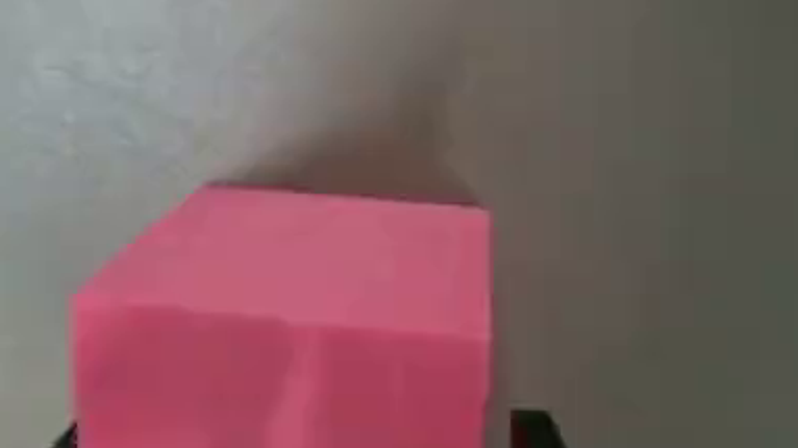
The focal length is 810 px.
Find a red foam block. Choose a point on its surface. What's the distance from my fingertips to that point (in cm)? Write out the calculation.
Where the fingertips would meet: at (321, 434), depth: about 15.6 cm
Red foam block: at (284, 346), depth: about 10.4 cm
Forward = object depth - fingertip depth = 10.4 - 15.6 = -5.2 cm
Right of the fingertips: about -0.2 cm
Down from the fingertips: about -2.8 cm
Straight-line distance = sqrt(forward^2 + right^2 + down^2) = sqrt((-5.2)^2 + (-0.2)^2 + (-2.8)^2) = 5.9 cm
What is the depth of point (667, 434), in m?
0.170
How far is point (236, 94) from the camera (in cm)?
16.4
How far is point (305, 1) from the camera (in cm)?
15.8
